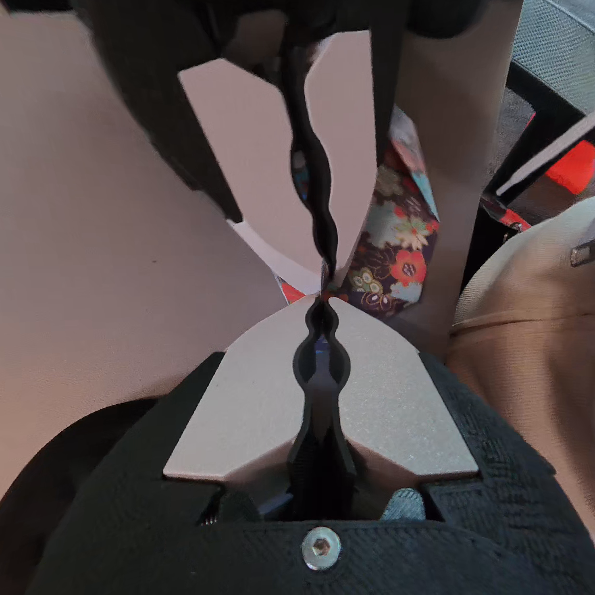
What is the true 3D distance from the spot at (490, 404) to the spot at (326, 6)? Between the spot at (490, 404) and the spot at (326, 6), the distance is 0.198 m.
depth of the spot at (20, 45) The spot at (20, 45) has a depth from the camera of 0.168 m.
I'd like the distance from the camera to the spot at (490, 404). In this image, the depth of the spot at (490, 404) is roughly 0.179 m.
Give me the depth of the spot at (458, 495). Looking through the camera, the spot at (458, 495) is about 0.054 m away.
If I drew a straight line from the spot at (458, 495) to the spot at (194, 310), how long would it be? The spot at (194, 310) lies at a distance from the spot at (458, 495) of about 0.121 m.
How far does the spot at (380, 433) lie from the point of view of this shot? Along the camera's viewing axis, the spot at (380, 433) is 0.067 m out.
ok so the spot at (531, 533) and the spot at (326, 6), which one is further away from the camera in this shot Between the spot at (326, 6) and the spot at (531, 533), the one that lies farther from the camera is the spot at (326, 6).
